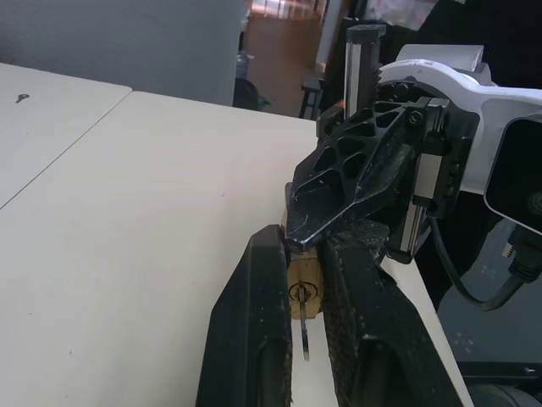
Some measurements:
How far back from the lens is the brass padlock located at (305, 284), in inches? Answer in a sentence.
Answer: In this image, the depth of the brass padlock located at (305, 284) is roughly 3.4 inches.
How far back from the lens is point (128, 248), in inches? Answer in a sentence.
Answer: In this image, the depth of point (128, 248) is roughly 11.3 inches.
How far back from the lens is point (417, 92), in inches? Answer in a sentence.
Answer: In this image, the depth of point (417, 92) is roughly 5.7 inches.
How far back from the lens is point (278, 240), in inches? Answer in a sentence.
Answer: In this image, the depth of point (278, 240) is roughly 3.2 inches.
